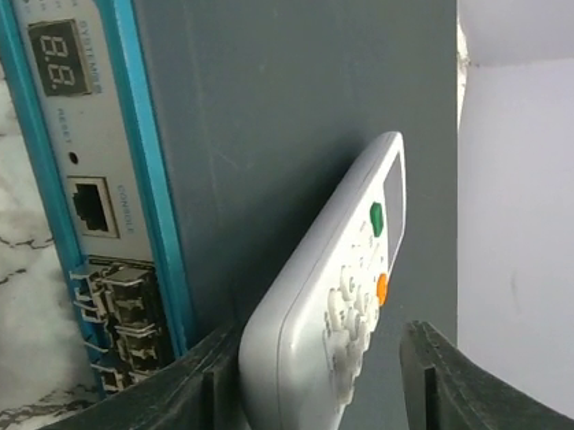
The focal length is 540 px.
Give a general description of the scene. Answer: A white handheld device with buttons and a screen is on a dark grey surface, with black gripper fingers at the bottom of the view. To the left is a teal-edged panel with a digit display and metal ports, beside a marbled surface. A plain pale surface fills the right side.
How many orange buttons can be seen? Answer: There is one orange button.
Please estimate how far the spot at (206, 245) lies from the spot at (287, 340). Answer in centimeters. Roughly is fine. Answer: about 4 centimeters
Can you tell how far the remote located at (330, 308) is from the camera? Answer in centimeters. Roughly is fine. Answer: about 13 centimeters
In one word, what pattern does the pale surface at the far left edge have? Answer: Marbled
